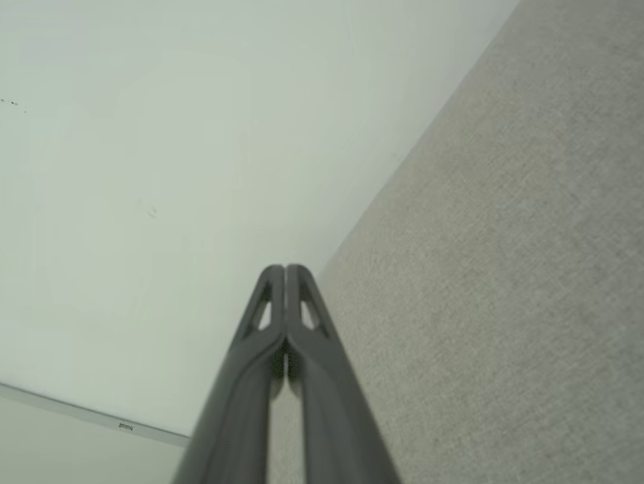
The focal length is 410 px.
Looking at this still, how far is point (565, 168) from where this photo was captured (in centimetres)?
22.5

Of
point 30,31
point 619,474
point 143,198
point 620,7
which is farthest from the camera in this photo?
point 143,198

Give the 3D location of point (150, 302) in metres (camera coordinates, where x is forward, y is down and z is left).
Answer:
(0.782, 0.121, 0.347)

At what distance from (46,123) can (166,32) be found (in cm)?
24.3

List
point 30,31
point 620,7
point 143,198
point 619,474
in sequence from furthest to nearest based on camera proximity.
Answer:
1. point 143,198
2. point 30,31
3. point 620,7
4. point 619,474

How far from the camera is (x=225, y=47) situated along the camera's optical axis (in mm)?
532

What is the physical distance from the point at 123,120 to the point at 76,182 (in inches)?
5.82

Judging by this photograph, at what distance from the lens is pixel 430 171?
1.188 feet

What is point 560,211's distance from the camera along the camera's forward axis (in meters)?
0.216

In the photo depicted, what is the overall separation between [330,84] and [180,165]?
0.260 metres

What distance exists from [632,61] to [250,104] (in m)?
0.456

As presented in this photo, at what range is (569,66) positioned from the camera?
0.845 feet

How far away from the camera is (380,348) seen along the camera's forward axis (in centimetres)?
31.0

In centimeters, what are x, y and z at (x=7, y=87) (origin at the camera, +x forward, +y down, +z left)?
(54.7, -22.9, 46.3)

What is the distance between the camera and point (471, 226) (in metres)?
0.275

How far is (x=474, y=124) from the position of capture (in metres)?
0.331

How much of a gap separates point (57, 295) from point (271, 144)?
1.820 ft

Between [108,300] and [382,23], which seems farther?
[108,300]

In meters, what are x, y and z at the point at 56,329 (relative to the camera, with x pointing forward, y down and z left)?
(0.821, 0.190, 0.581)

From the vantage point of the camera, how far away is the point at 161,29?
0.517 metres

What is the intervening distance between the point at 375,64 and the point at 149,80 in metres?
0.312

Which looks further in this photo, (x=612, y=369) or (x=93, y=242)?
(x=93, y=242)
